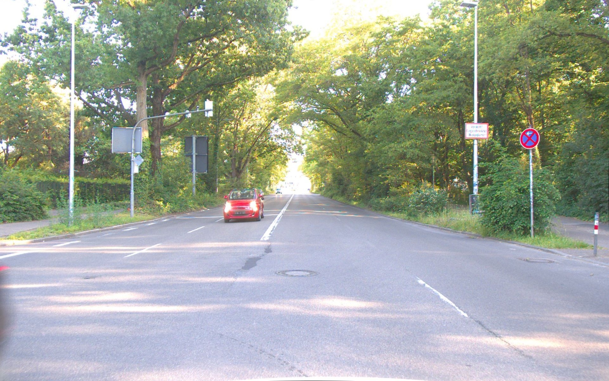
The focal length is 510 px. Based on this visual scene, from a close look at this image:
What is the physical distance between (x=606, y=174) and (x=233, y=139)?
169 feet

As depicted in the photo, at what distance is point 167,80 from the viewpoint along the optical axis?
116ft

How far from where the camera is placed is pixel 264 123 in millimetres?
70463

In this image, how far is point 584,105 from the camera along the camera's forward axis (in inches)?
1049

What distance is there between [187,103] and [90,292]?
1339 inches

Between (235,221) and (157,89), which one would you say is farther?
(157,89)

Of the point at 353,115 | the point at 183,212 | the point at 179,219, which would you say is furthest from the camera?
the point at 353,115

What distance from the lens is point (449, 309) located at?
6450 mm

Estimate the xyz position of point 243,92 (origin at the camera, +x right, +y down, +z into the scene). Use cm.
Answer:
(-658, -897, 5082)

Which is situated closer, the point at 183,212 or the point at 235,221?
the point at 235,221

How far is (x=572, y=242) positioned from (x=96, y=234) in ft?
53.0

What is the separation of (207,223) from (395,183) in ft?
54.8

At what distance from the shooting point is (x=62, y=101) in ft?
152

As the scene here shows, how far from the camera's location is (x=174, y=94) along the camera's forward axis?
3603 centimetres

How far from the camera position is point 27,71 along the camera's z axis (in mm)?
22891

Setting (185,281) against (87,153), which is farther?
(87,153)

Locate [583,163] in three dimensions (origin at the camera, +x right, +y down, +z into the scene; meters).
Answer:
(12.43, -1.05, 23.26)

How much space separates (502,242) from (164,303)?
38.6 feet

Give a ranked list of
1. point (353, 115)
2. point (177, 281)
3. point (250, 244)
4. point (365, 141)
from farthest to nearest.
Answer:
1. point (353, 115)
2. point (365, 141)
3. point (250, 244)
4. point (177, 281)

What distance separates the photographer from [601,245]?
13.6m

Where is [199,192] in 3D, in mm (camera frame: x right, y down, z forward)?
(-10064, 441, 46637)

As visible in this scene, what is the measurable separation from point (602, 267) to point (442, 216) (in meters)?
13.8

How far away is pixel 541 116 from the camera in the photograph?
1618 inches
